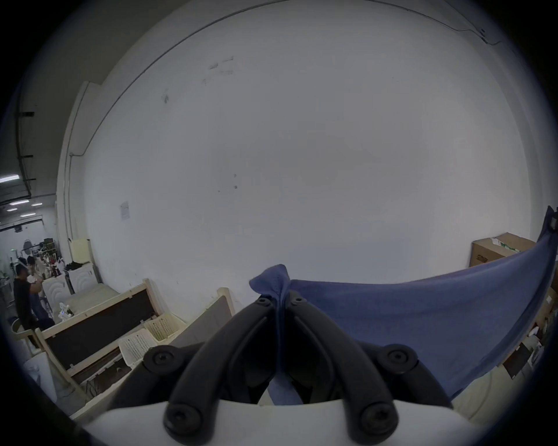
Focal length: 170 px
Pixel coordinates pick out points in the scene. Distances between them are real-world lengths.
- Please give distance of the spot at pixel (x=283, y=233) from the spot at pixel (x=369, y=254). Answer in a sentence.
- The segment joining the spot at pixel (x=283, y=233) and the spot at pixel (x=369, y=254) has a length of 41.3 cm.
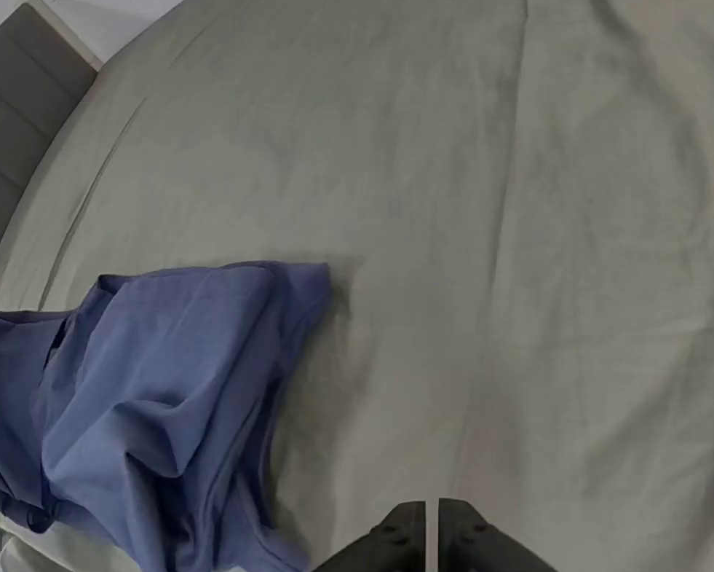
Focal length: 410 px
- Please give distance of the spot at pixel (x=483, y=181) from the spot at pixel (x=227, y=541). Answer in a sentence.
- The segment joining the spot at pixel (x=483, y=181) and the spot at pixel (x=227, y=541) has a length of 21.3 cm.
